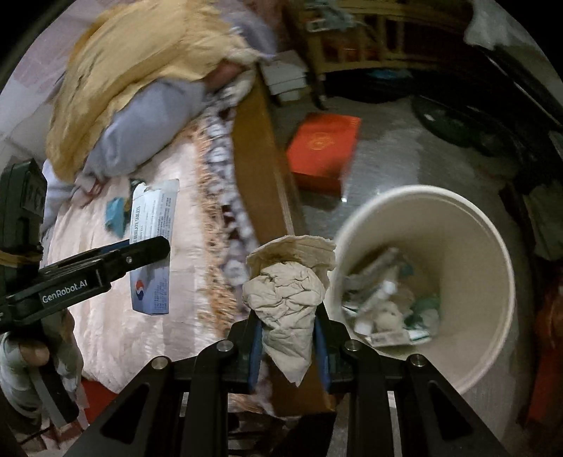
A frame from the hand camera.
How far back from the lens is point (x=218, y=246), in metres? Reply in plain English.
Point (x=218, y=246) is at a depth of 0.262 m.

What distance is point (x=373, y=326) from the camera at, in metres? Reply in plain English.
Point (x=373, y=326) appears at a camera distance of 0.366 m.

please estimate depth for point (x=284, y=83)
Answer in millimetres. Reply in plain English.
Point (x=284, y=83) sits 770 mm from the camera.

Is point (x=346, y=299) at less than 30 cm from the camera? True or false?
false

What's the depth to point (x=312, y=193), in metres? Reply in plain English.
The distance from the camera to point (x=312, y=193) is 0.773 m.

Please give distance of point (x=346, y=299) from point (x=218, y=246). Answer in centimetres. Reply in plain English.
As the crow flies, point (x=346, y=299) to point (x=218, y=246) is 26.6 cm.

